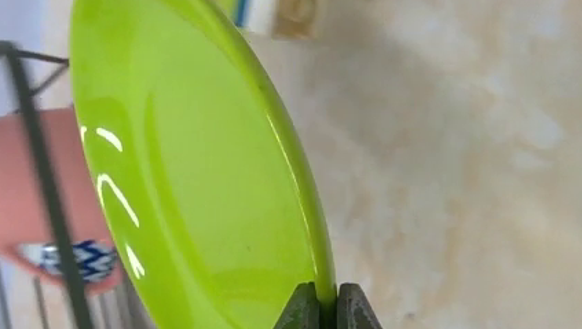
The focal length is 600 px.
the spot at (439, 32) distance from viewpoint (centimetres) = 25
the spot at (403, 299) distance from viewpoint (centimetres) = 27
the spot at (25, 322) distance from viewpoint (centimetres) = 72
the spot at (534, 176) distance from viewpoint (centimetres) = 22
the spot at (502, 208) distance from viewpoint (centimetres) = 23
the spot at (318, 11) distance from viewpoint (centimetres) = 29
